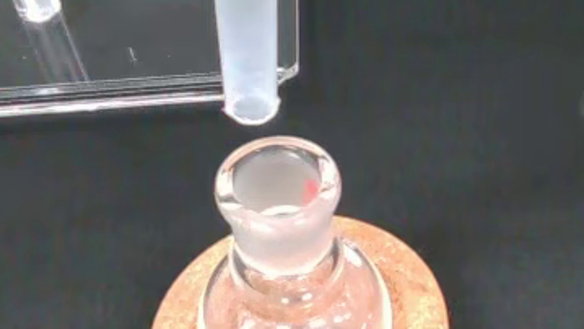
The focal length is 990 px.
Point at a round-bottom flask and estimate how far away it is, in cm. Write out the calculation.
Location: (296, 310)
Edge pixels: (210, 276), (381, 276)
Size in pixels = 381 - 210 = 171 px
Actual size: about 4.3 cm
Depth = focal length * actual size / size in pixels = 990 * 4.3 / 171 = 24.9 cm
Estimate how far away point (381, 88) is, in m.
0.364
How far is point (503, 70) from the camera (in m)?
0.368
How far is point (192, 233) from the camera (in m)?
0.322
